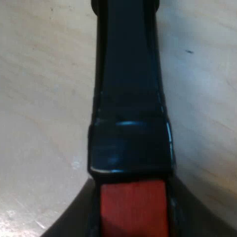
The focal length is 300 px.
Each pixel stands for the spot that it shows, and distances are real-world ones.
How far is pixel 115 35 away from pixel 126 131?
0.113ft

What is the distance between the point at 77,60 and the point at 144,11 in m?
0.062

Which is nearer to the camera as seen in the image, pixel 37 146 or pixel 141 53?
pixel 141 53

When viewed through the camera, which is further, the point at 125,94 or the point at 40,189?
the point at 40,189

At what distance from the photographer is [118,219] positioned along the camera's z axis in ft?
0.278

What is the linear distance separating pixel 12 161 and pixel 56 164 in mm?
21

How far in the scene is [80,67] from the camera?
15.9 cm

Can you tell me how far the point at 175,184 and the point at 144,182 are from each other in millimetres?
11

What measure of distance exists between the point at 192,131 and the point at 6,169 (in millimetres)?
90

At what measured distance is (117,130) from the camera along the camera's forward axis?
9.1 centimetres

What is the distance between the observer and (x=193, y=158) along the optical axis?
5.51 inches

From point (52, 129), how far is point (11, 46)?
0.053 m

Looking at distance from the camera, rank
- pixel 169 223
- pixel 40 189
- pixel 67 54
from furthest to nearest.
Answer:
1. pixel 67 54
2. pixel 40 189
3. pixel 169 223

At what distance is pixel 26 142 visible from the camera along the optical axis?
149 millimetres

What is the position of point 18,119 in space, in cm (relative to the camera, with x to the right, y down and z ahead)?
(-5.0, 0.1, 15.3)

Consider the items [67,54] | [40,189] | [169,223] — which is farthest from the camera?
[67,54]

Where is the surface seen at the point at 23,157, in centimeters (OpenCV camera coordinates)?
(-4.5, 1.9, 14.7)

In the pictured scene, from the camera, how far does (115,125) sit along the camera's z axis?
0.092 metres

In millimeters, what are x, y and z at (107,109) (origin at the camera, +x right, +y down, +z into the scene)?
(-3, -3, 94)

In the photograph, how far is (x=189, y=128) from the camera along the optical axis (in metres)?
0.144

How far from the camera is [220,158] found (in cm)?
13.9

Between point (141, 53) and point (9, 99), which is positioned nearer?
point (141, 53)

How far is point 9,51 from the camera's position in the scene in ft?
0.541
